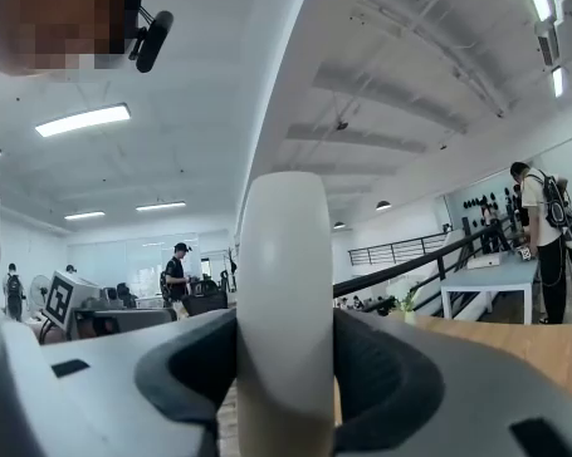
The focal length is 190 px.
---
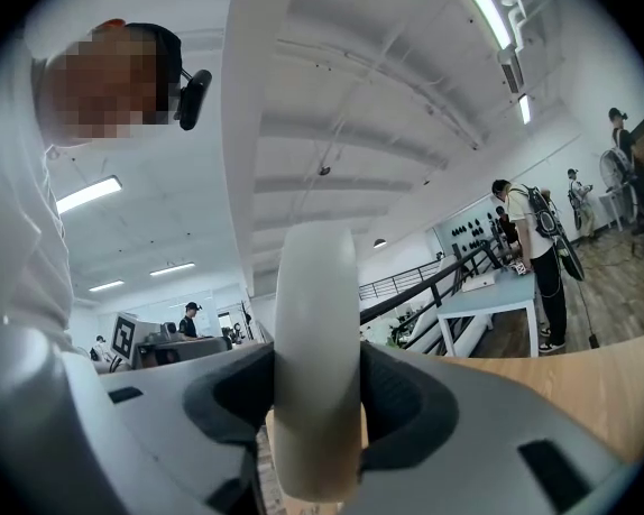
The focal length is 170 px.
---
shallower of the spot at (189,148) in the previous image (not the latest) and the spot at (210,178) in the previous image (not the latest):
the spot at (189,148) in the previous image (not the latest)
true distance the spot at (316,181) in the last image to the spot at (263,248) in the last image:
3.19m
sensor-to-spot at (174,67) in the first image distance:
1.74m
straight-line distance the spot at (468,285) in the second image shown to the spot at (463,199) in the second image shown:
4.85m
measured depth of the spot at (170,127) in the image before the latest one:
2.77m
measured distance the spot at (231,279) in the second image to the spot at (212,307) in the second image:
1.13m
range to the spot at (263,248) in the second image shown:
5.89m
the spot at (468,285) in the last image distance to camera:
1.36m
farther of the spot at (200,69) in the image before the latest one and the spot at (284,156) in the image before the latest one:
the spot at (284,156) in the image before the latest one
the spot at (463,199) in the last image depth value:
4.39m
